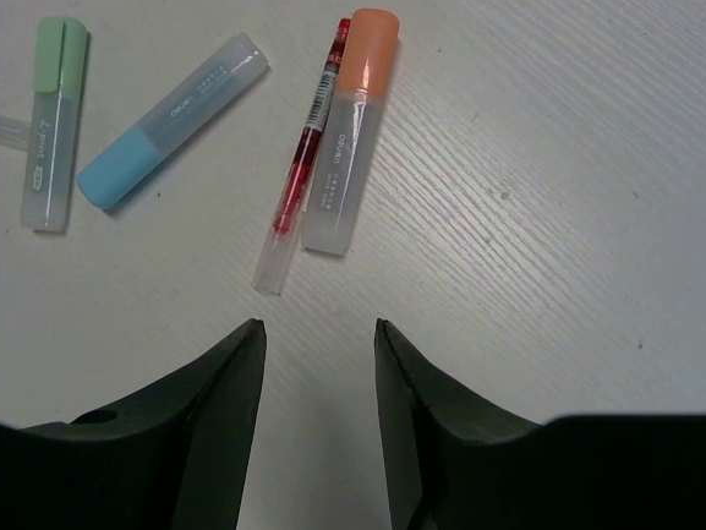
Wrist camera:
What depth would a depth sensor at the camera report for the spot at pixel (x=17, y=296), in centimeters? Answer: 26.4
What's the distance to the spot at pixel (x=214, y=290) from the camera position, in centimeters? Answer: 24.7
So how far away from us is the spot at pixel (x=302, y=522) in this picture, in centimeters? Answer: 23.2
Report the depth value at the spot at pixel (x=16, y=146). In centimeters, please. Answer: 27.0
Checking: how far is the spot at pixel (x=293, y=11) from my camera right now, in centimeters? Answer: 25.3
